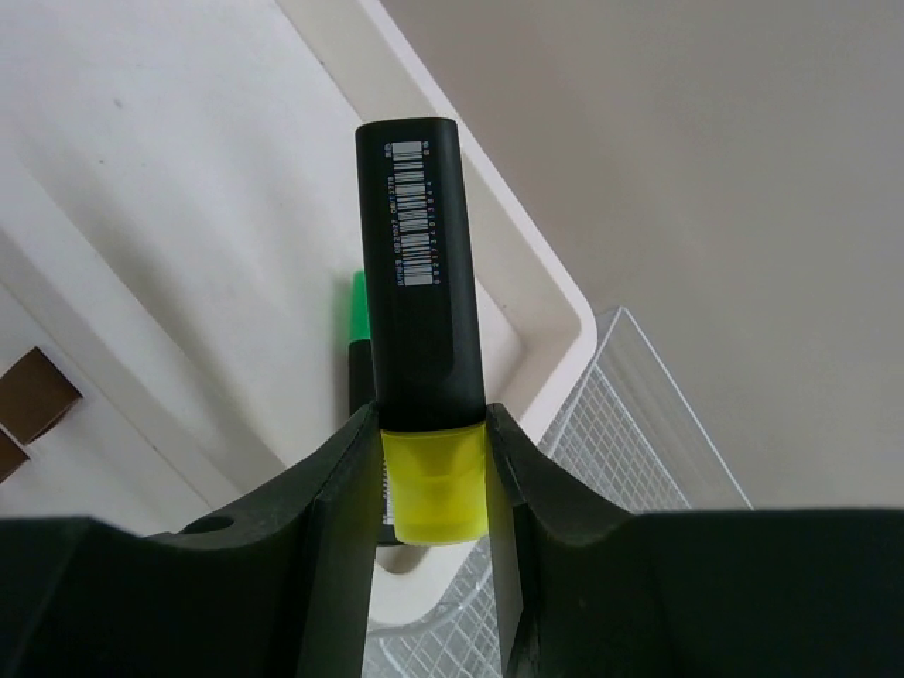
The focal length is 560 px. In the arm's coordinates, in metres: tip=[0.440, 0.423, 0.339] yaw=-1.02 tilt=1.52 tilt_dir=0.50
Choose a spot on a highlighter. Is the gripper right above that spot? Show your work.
Highlighter: at (418, 269)
Going straight down, the gripper lands at: (435, 415)
Offset right in the picture ≈ -0.030 m
Offset up in the picture ≈ 0.015 m
Picture right, in the arm's axes = (cos(yaw), sin(yaw)) = (cos(-1.02), sin(-1.02)) = (0.523, -0.852)
Picture up, in the arm's axes = (-sin(yaw), cos(yaw)) = (0.852, 0.523)
Move = offset right * picture right + offset up * picture up = -0.030 * (0.523, -0.852) + 0.015 * (0.852, 0.523) = (-0.003, 0.033) m
New position = tip + move = (0.440, 0.423) + (-0.003, 0.033) = (0.437, 0.456) m
Distance to move = sqrt((-0.003)^2 + 0.033^2) = 0.033 m
Lined up (within 0.02 m)? 0.033 >= 0.02, so no
